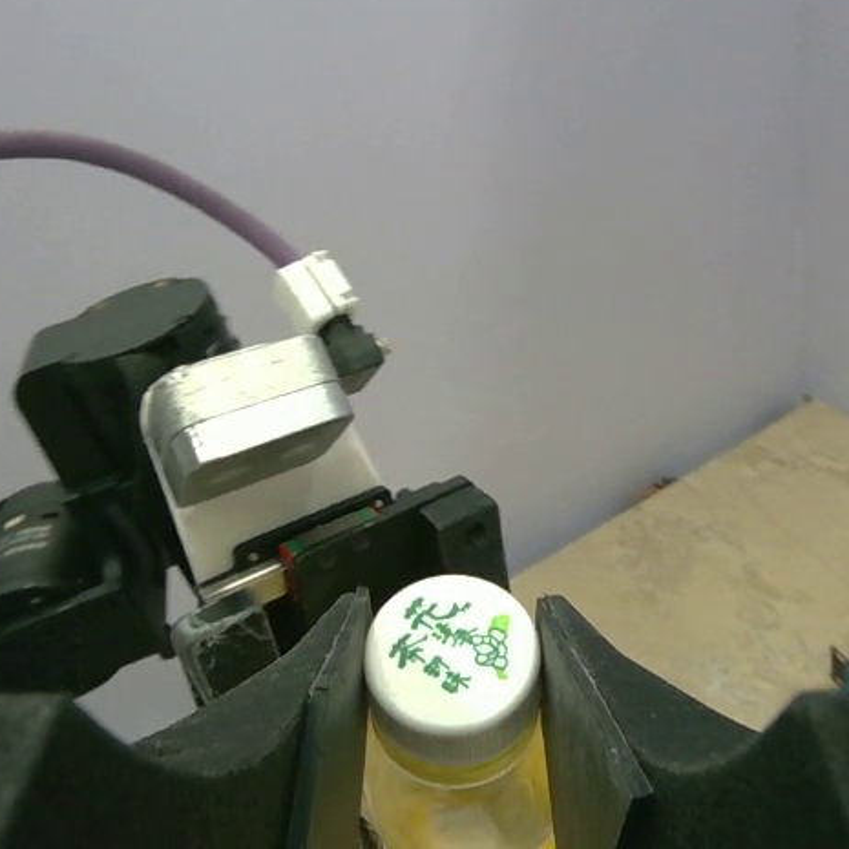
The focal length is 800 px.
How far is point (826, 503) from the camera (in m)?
0.79
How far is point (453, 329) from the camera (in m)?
0.71
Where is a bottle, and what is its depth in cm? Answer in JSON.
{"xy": [440, 658], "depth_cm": 11.7}
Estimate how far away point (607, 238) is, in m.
0.73
